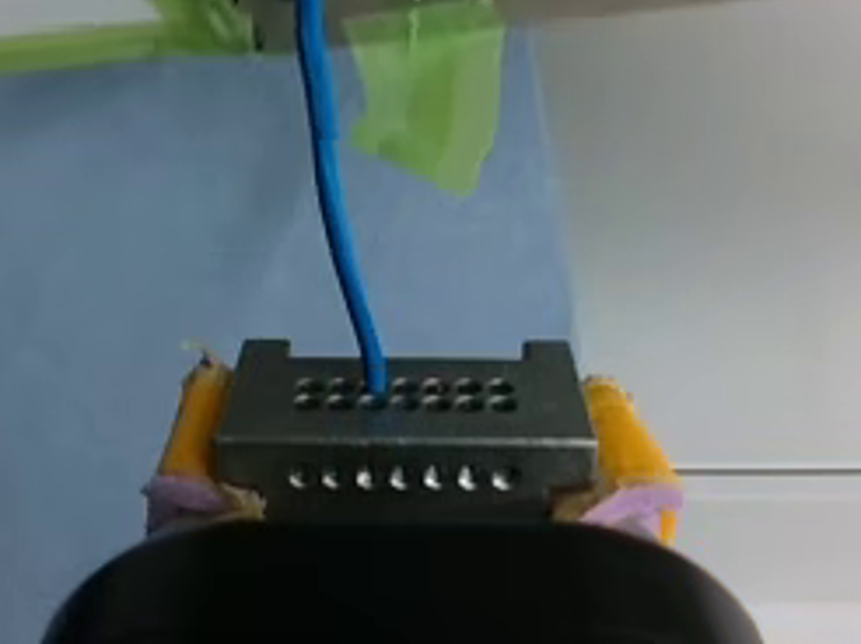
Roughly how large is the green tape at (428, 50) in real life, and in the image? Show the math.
True size ≈ 7.8 cm
Opposite edges: (423, 9), (435, 180)
Size in pixels = √((435 - 423)² + (180 - 9)²) = 171 px
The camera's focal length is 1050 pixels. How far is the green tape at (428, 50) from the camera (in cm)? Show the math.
Depth = focal length · true size / size in pixels = 1050 · 7.8 / 171 = 47.9 cm
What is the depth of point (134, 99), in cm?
61.7
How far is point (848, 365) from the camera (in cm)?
76.3
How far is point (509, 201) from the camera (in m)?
0.640
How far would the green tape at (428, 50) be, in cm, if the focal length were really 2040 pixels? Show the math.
Depth = focal length · true size / size in pixels = 2040 · 7.8 / 171 = 93.1 cm
